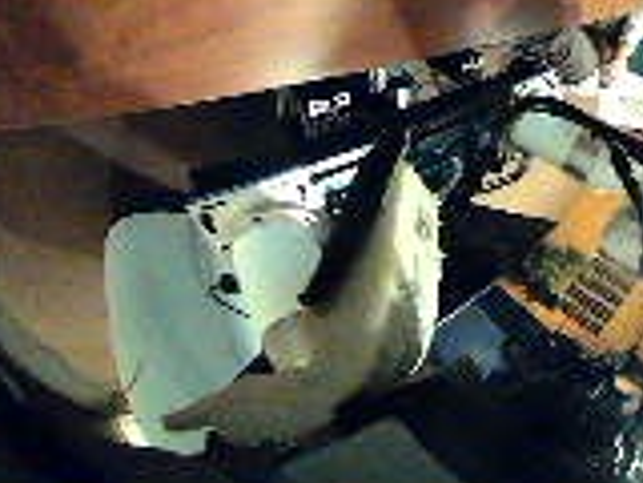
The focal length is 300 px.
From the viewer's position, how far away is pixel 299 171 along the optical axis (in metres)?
0.332

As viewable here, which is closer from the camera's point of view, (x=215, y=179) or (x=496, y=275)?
(x=215, y=179)

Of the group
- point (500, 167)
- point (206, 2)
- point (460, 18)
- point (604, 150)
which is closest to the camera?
point (206, 2)

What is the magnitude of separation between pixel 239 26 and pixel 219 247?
0.250 metres

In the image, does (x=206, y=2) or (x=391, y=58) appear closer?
(x=206, y=2)

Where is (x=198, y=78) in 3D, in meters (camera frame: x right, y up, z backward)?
(-0.083, 0.089, -0.180)

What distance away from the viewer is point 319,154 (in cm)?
33.9

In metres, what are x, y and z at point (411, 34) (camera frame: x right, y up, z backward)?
(0.066, 0.155, -0.195)

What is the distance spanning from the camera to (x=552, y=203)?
11.483ft

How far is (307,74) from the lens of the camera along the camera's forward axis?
0.652 ft

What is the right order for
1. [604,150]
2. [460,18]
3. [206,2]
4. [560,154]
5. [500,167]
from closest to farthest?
[206,2] < [460,18] < [604,150] < [560,154] < [500,167]

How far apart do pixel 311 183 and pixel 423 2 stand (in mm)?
226

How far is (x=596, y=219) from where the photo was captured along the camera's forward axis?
386.7 centimetres

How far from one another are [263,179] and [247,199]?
0.028 metres

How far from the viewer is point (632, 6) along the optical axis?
11.42 inches

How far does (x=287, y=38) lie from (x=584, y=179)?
1.507 ft

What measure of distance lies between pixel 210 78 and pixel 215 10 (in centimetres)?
4.5

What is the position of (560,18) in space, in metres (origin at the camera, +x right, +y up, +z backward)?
(0.308, 0.250, -0.239)

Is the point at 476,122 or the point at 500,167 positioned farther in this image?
the point at 500,167

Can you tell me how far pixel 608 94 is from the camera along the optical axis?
79.2 cm

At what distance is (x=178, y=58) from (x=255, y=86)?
2.12 inches

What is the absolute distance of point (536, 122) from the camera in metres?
0.403

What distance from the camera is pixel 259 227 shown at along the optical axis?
0.352m
